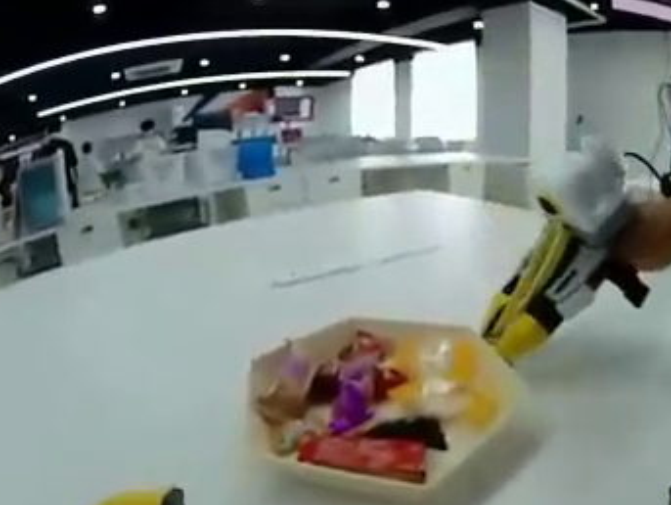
Is the camera closer to pixel <292, 263> than to pixel <130, 192>? True or false? Answer: true
Estimate the distance from the camera to pixel <400, 22>. (in feet) A rough figure will do. Answer: 17 feet
From the camera, how far is pixel <253, 157> in feet? A rough figure will do. Answer: 9 feet
Between pixel <468, 8> and pixel <439, 498>, which is further from where the shot was taken? Answer: pixel <468, 8>
Estimate, in the real 3D scene, the distance from pixel <130, 192> to pixel <468, 8>. (in feet) A rough figure will do. Answer: 14 feet
